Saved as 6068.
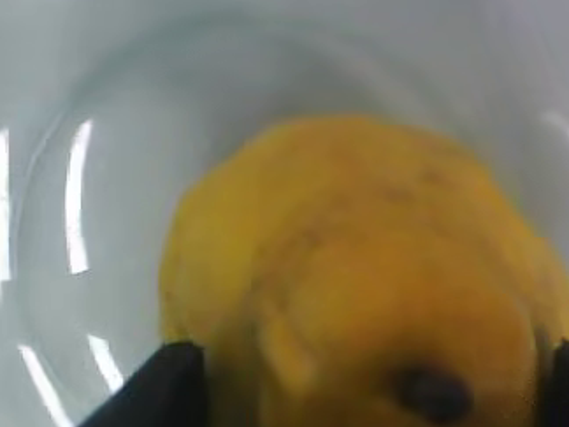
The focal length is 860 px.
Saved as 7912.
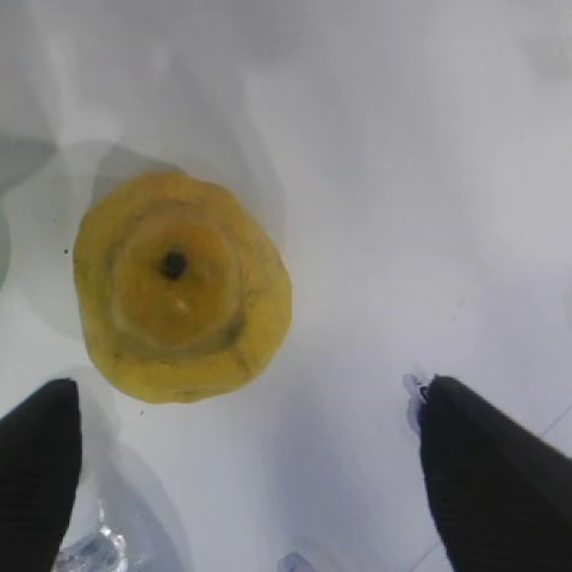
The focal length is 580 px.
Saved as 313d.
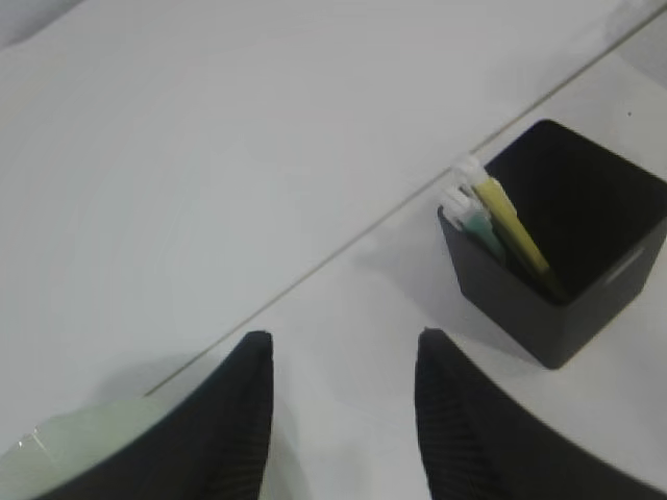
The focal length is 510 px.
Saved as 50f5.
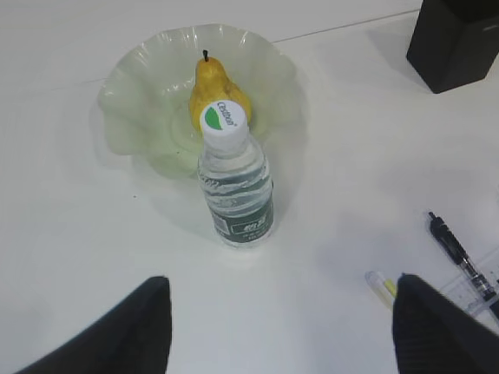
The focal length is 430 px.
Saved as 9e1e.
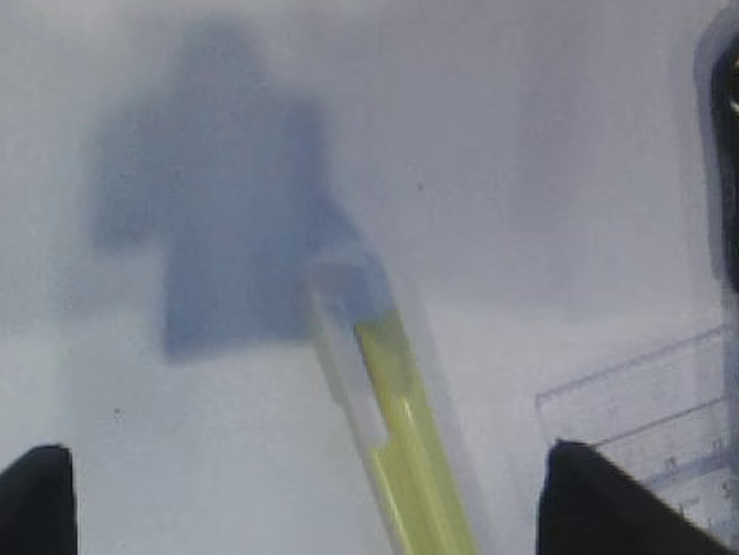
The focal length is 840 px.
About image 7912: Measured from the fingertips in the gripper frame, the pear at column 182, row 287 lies 16 millimeters to the left, 20 millimeters up and 24 millimeters forward.
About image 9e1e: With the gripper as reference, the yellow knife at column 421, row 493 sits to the right.
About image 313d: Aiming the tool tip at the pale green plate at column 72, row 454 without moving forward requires 158 millimeters to the left and 160 millimeters down.
